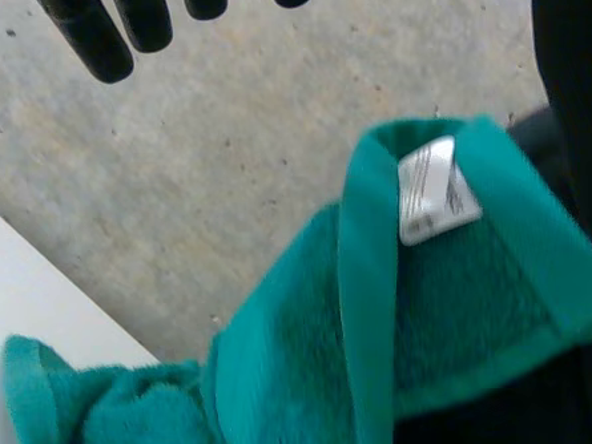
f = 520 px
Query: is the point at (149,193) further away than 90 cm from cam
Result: No.
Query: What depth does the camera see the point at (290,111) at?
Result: 44.8 cm.
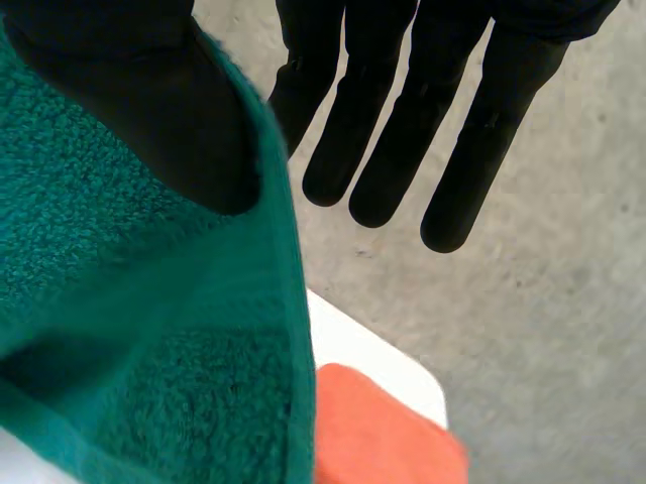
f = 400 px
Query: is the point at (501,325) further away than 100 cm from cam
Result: No.
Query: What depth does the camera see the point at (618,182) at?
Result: 55.6 cm.
